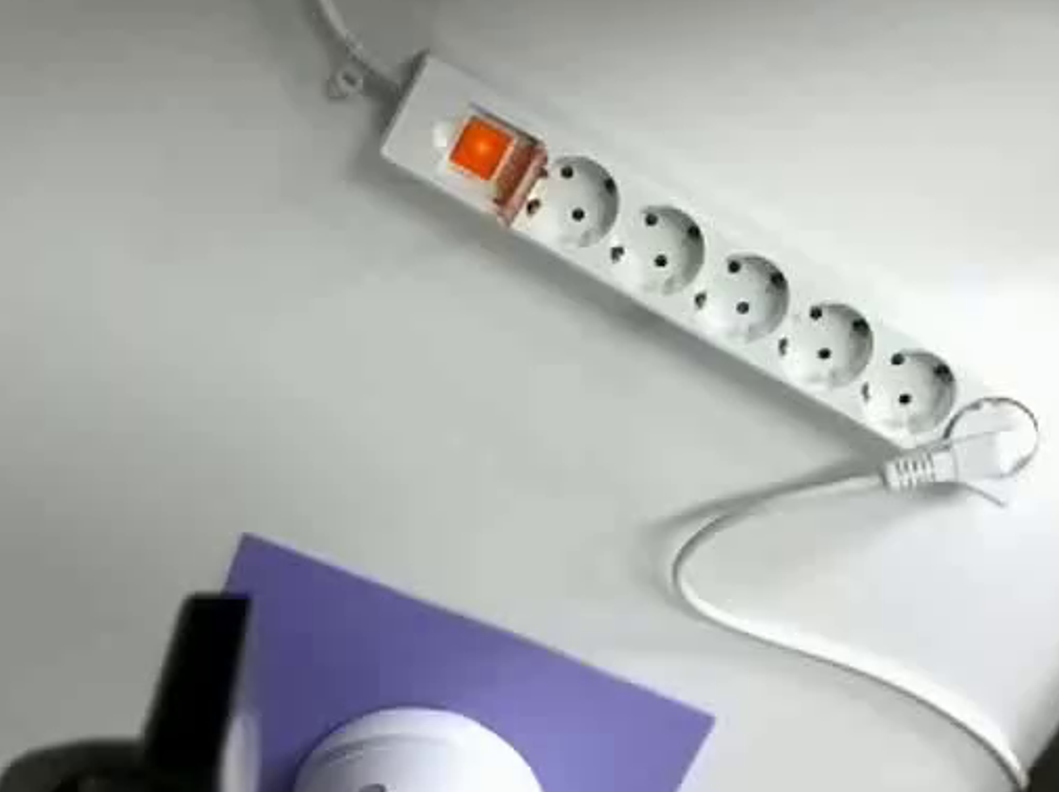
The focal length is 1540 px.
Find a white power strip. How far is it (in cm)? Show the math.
Pixel: (514, 164)
Endpoints: (401, 101), (956, 410)
Apparent size = sqrt((956 - 401)^2 + (410 - 101)^2) = 635 px
True size: about 28.3 cm
Depth = focal length * true size / apparent size = 1540 * 28.3 / 635 = 68.6 cm
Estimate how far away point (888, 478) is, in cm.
70.3
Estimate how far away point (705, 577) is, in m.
0.758
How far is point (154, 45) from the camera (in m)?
0.687
